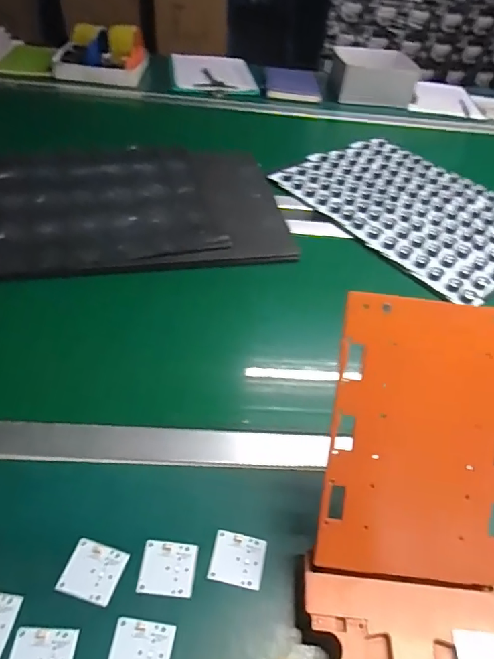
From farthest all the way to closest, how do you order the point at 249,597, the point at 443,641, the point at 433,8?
the point at 433,8, the point at 249,597, the point at 443,641

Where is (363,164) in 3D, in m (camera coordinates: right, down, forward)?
(0.245, -0.347, 0.986)

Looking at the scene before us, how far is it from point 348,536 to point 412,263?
1.649 ft

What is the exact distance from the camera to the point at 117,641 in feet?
1.25

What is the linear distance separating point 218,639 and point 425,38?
262.7cm

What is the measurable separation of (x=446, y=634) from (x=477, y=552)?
6.9cm

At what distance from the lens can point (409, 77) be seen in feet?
4.06

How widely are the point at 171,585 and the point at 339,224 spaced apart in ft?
2.06

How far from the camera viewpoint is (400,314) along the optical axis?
38.0 centimetres

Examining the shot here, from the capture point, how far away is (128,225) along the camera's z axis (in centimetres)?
75.3

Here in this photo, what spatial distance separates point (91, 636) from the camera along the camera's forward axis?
385mm

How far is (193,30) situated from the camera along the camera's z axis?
7.546ft

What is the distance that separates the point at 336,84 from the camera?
47.42 inches

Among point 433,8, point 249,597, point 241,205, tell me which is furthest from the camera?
point 433,8

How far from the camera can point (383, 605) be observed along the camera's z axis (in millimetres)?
389

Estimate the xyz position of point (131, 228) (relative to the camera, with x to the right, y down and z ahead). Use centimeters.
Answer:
(-18.5, -16.2, 75.0)

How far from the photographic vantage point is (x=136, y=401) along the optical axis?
2.517ft

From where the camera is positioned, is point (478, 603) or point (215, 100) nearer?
point (478, 603)

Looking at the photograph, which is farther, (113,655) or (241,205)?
(241,205)

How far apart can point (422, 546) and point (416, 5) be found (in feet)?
8.09

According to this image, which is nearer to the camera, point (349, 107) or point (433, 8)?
point (349, 107)

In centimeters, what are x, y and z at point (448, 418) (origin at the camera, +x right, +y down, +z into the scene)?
(16.8, 7.4, 39.1)

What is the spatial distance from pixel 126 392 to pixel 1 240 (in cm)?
29.9
